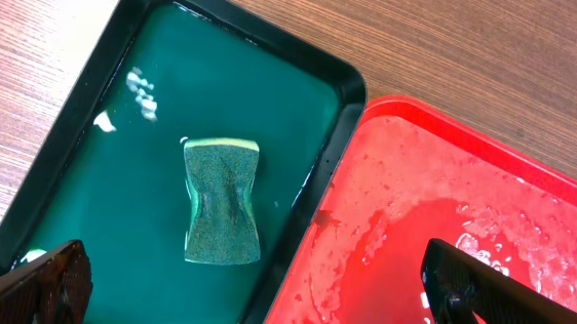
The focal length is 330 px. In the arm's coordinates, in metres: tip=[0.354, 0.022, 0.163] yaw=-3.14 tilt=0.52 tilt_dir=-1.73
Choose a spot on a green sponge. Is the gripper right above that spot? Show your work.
Green sponge: pixel (223, 201)
Spot straight below the gripper: (237, 199)
Offset right in the picture ≈ -0.010 m
Offset up in the picture ≈ -0.002 m
Picture right, in the arm's axes = (cos(yaw), sin(yaw)) = (cos(-3.14), sin(-3.14)) = (-1.000, -0.002)
Picture up, in the arm's axes = (-sin(yaw), cos(yaw)) = (0.002, -1.000)
Move = offset right × picture right + offset up × picture up = -0.010 × (-1.000, -0.002) + (-0.002) × (0.002, -1.000) = (0.010, 0.002) m
New position = tip + move = (0.354, 0.022) + (0.010, 0.002) = (0.364, 0.024) m
Length of the move = √(0.010² + 0.002²) = 0.010 m
Lined up (within 0.02 m)? 0.010 < 0.02, so yes
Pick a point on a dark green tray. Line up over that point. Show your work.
Dark green tray: pixel (154, 160)
Spot straight below the gripper: (237, 199)
Offset right in the picture ≈ -0.064 m
Offset up in the picture ≈ 0.026 m
Picture right, in the arm's axes = (cos(yaw), sin(yaw)) = (cos(-3.14), sin(-3.14)) = (-1.000, -0.002)
Picture up, in the arm's axes = (-sin(yaw), cos(yaw)) = (0.002, -1.000)
Move = offset right × picture right + offset up × picture up = -0.064 × (-1.000, -0.002) + 0.026 × (0.002, -1.000) = (0.064, -0.026) m
New position = tip + move = (0.354, 0.022) + (0.064, -0.026) = (0.418, -0.004) m
Length of the move = √(0.064² + (-0.026)²) = 0.069 m
Lined up already (within 0.02 m)? 0.069 ≥ 0.02, so no
